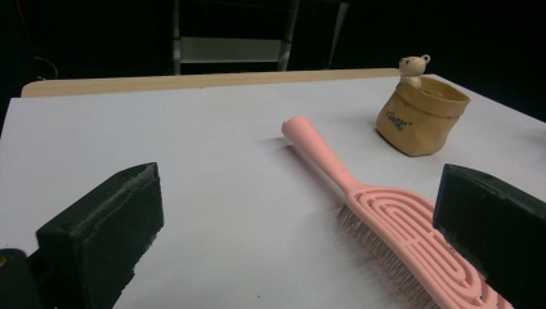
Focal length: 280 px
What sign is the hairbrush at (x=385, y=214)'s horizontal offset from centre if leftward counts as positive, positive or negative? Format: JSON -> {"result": "negative"}
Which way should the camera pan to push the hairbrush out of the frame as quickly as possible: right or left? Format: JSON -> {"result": "left"}
